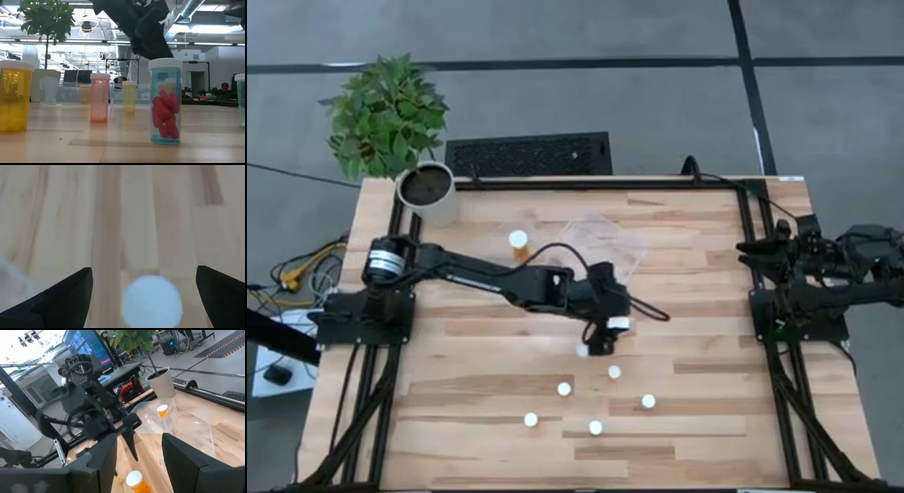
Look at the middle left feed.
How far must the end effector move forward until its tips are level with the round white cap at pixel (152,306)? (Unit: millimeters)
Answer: 24 mm
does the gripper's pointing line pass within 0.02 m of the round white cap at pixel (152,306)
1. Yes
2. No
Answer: 2.
